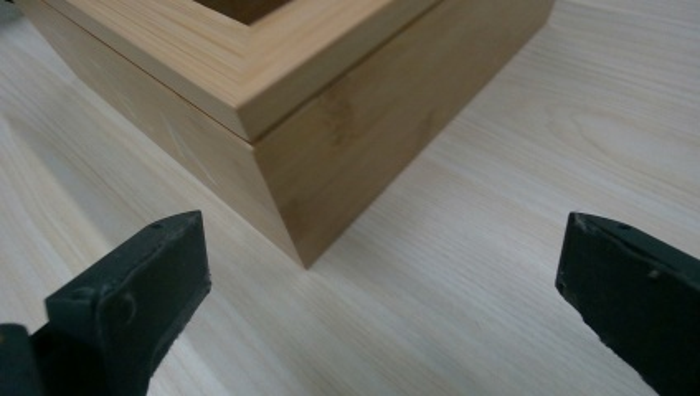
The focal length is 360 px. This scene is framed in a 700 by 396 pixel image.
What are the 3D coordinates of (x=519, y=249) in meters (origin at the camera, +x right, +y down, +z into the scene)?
(0.070, 0.022, 0.148)

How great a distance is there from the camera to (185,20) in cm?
10.3

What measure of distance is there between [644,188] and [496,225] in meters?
0.07

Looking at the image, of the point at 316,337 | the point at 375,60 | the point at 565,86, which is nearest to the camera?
the point at 375,60

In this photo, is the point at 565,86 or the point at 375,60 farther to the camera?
the point at 565,86

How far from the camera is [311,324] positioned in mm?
138

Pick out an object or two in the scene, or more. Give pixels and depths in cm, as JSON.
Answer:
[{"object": "box", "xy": [297, 141], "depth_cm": 10.2}]

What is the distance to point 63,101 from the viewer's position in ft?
0.77

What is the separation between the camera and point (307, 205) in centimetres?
12.5

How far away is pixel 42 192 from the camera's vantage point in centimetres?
19.0

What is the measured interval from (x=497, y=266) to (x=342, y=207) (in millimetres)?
67

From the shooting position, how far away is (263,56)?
8.9cm

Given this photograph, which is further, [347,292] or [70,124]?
[70,124]

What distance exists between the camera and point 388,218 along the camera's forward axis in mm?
161

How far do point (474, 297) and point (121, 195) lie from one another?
176 millimetres

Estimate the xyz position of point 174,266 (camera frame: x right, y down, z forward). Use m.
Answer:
(-0.034, 0.014, 0.070)

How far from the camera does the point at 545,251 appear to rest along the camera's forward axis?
14.7 centimetres

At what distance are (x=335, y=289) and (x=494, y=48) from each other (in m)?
0.15
